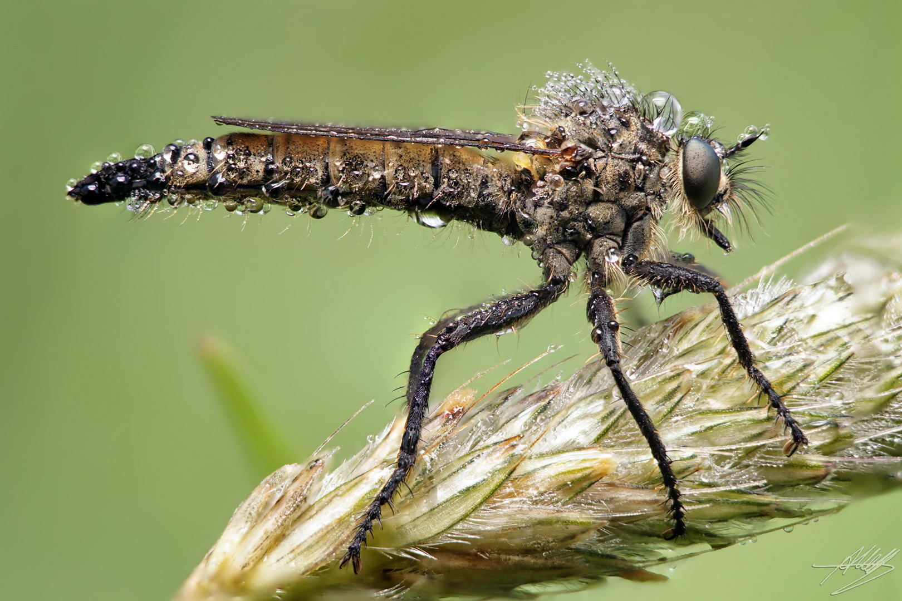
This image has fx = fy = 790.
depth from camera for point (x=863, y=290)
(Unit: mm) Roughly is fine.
15
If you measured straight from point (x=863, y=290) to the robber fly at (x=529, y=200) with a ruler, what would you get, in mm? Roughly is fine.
8
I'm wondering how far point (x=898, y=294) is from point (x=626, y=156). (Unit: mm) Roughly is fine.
7
